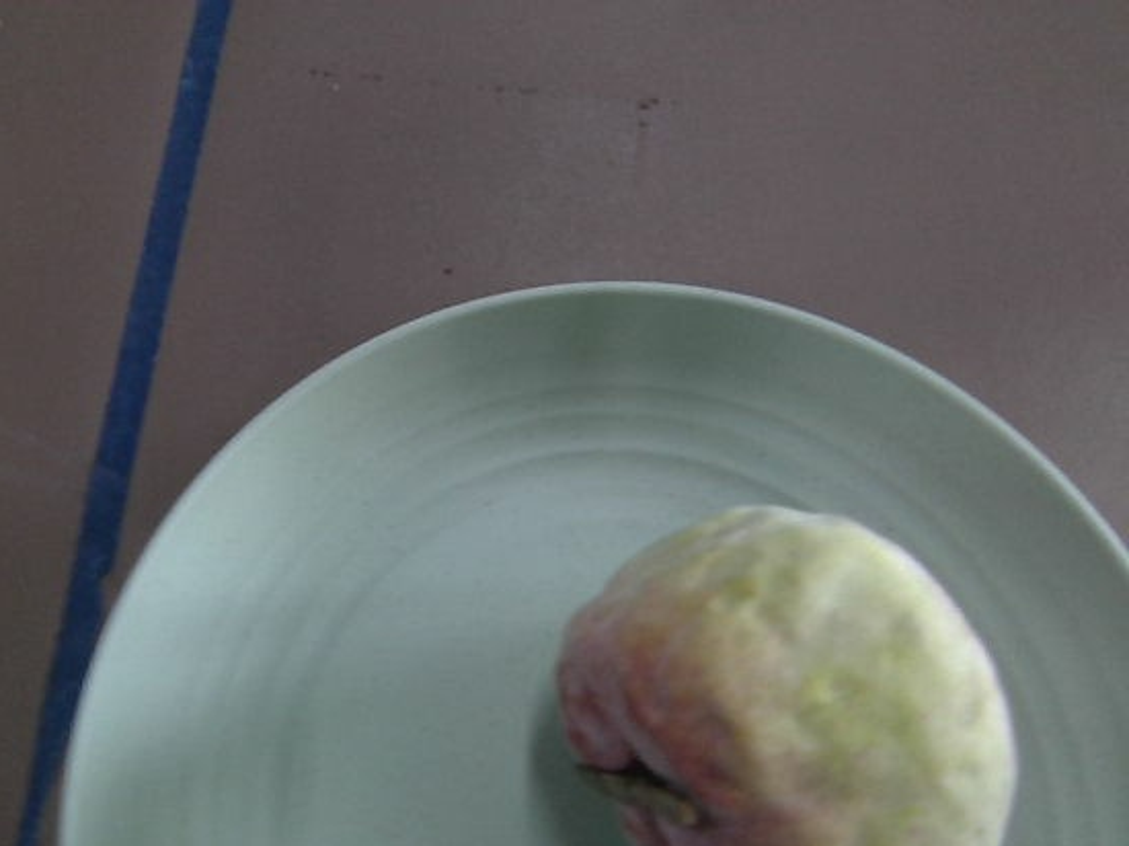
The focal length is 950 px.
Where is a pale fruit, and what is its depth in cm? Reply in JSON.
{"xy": [785, 699], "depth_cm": 14.7}
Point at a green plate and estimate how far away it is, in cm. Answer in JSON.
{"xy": [323, 789], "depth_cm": 20.8}
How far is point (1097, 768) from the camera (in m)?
0.197
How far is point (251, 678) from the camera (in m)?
0.208
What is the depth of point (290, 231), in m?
0.254
